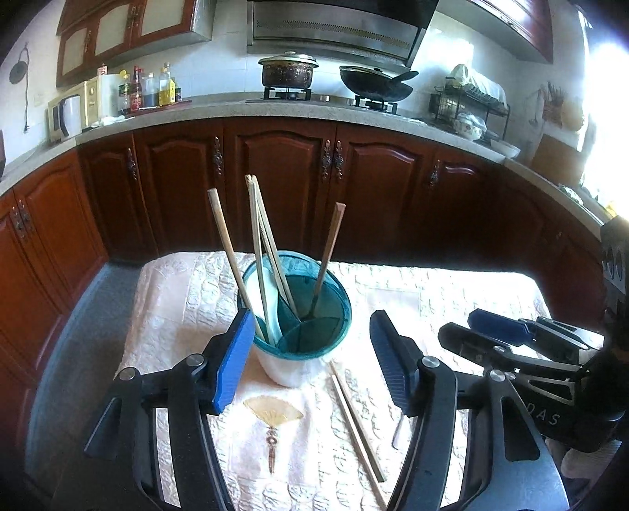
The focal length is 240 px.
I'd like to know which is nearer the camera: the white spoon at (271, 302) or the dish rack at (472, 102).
white spoon
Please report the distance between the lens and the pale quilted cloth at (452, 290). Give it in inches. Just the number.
15.9
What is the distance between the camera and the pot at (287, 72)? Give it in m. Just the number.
0.750
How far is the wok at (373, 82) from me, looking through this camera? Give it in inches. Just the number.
30.5
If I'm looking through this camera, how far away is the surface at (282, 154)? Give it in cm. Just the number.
81.1
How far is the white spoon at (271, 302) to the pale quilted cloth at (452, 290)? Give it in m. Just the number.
0.340
